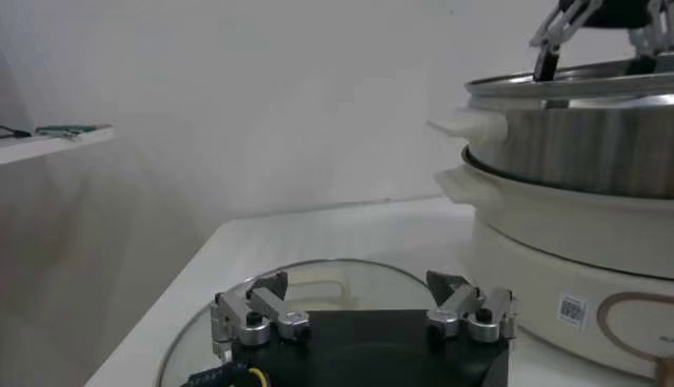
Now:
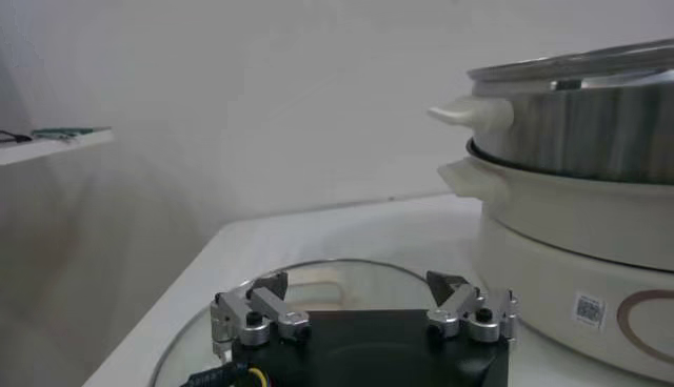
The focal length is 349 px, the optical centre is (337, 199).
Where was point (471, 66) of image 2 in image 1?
[467, 78]
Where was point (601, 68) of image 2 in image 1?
[587, 91]
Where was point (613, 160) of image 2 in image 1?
[598, 174]
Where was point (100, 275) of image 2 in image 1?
[97, 270]
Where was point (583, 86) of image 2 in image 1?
[571, 106]
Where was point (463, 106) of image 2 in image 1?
[462, 120]
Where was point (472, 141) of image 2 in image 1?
[467, 150]
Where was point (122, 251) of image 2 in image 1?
[120, 248]
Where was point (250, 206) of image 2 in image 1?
[248, 205]
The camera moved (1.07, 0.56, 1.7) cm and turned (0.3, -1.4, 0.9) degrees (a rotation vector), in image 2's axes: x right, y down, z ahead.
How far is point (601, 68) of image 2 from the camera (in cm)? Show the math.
Same point in image 1: (587, 91)
Lens distortion: small
Without the rotation = (587, 91) rotated by (-0.3, 1.4, -0.9) degrees = (598, 87)
Disparity in y = 87 - 68 = 19 px
Pixels from centre = 87 - 199 = -112 px
Depth = (focal length × move down - pixels from centre × move ahead) / disparity = (349 × 0.56 - (-112) × 1.7) / 19 = (195.44 - (-190.4)) / 19 = 385.84 / 19 = 20.3 cm
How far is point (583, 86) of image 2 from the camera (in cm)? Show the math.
Same point in image 1: (571, 106)
Lens distortion: small
Without the rotation = (571, 106) rotated by (-0.3, 1.4, -0.9) degrees = (582, 103)
Disparity in y = 103 - 86 = 17 px
Pixels from centre = 103 - 199 = -96 px
Depth = (focal length × move down - pixels from centre × move ahead) / disparity = (349 × 0.56 - (-96) × 1.7) / 17 = (195.44 - (-163.2)) / 17 = 358.64 / 17 = 21.1 cm
